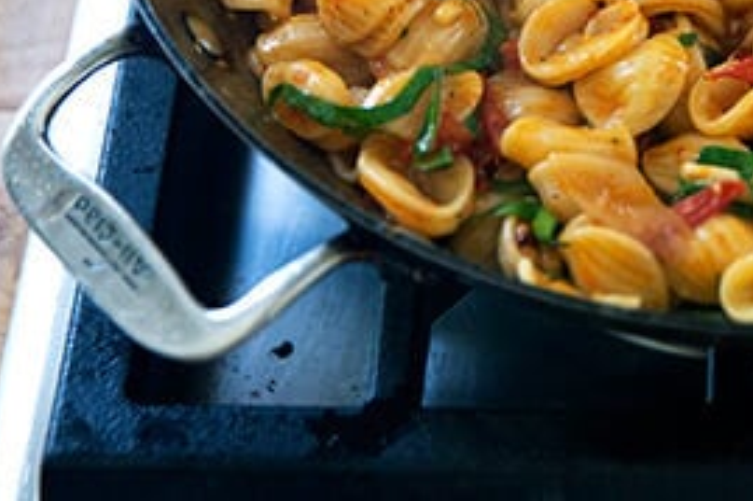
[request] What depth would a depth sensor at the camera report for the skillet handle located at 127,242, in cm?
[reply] about 62.1 cm
